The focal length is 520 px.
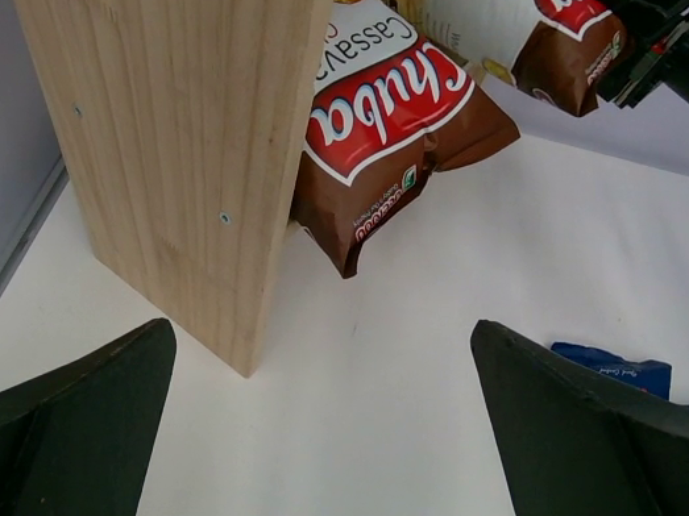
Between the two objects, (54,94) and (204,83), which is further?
(54,94)

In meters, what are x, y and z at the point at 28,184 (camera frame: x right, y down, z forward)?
(-0.348, -0.081, 0.555)

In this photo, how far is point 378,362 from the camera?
51.1 centimetres

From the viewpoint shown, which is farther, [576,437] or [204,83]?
[204,83]

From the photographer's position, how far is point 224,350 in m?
0.459

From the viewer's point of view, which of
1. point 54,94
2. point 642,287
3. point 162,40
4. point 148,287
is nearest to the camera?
point 162,40

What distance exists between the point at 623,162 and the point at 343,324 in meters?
0.545

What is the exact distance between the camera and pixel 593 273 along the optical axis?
0.642 m

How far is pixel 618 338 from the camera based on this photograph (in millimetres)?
592

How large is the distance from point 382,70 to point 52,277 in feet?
1.244

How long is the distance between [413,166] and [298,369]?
0.257m

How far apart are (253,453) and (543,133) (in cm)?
63.3

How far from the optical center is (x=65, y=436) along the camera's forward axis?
8.6 centimetres

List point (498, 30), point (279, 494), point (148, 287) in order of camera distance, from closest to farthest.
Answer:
1. point (498, 30)
2. point (279, 494)
3. point (148, 287)

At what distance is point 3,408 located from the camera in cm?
8.1

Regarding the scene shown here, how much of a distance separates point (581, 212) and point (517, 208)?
0.323 ft

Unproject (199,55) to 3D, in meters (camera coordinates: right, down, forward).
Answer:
(-0.066, -0.092, 0.234)

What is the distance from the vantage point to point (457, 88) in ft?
1.076

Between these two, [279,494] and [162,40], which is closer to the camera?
[162,40]

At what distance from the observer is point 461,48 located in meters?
0.395

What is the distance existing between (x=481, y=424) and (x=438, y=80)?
0.332 meters

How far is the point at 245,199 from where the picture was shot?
287 millimetres

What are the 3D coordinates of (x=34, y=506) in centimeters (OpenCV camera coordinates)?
(-4.8, 3.9, 7.7)
